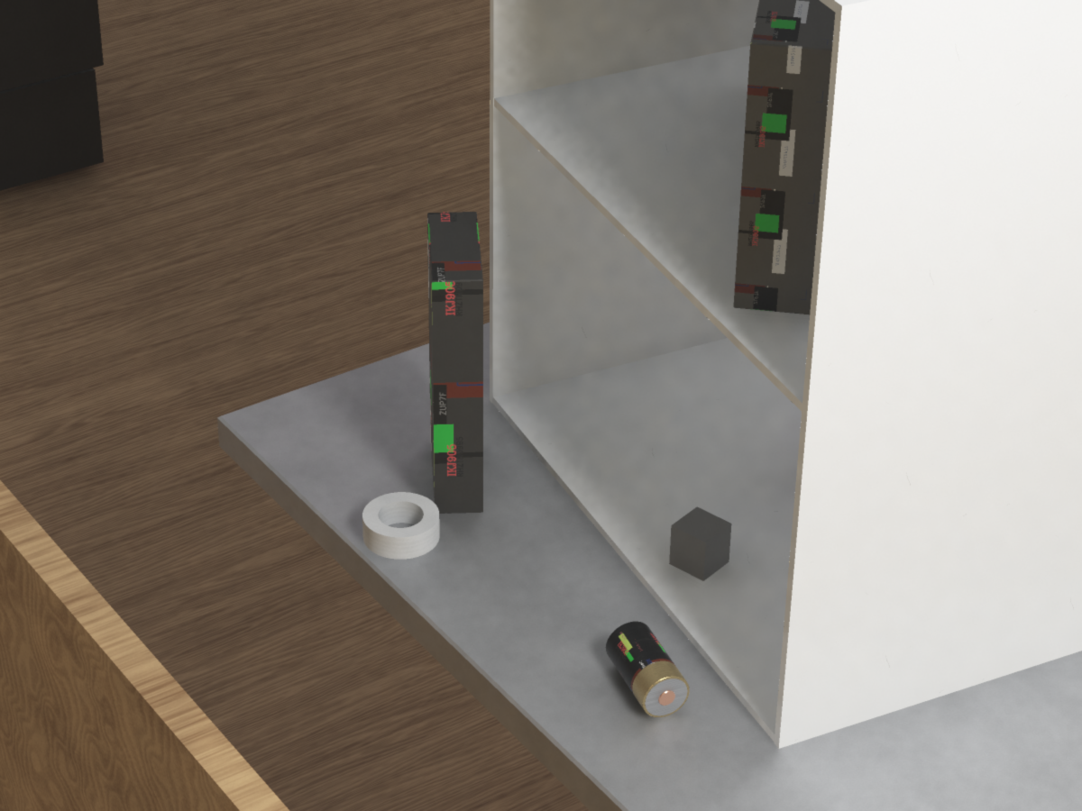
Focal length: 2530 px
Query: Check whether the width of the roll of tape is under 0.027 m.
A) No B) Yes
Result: A
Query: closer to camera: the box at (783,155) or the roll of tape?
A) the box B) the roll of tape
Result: A
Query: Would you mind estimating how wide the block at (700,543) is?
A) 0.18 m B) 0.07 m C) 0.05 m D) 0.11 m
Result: C
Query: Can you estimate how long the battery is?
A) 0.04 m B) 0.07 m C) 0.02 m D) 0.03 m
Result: B
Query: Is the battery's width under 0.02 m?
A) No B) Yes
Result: A
